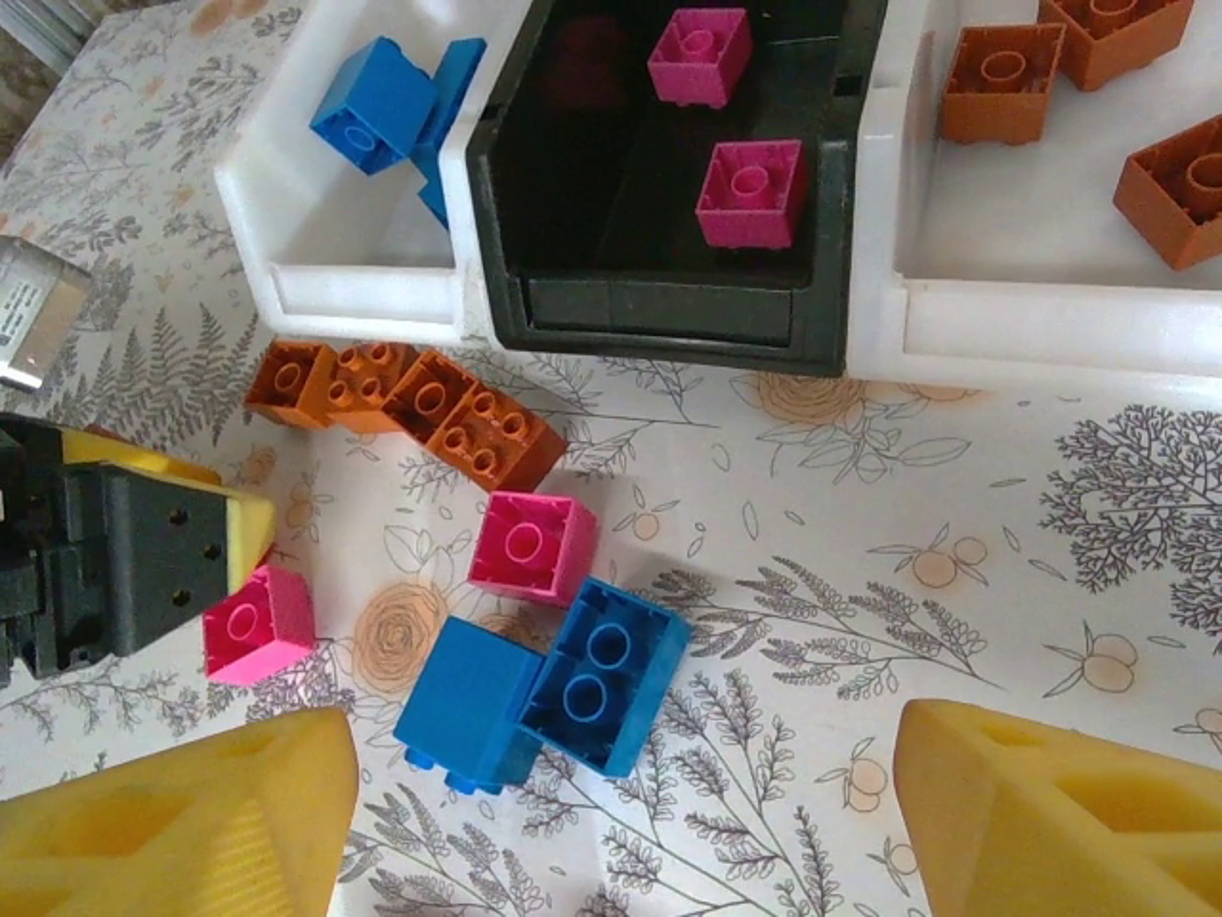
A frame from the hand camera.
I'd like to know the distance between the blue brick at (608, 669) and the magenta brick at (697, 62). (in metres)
0.236 m
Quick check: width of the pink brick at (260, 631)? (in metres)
0.038 m
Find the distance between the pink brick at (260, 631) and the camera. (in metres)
0.264 m
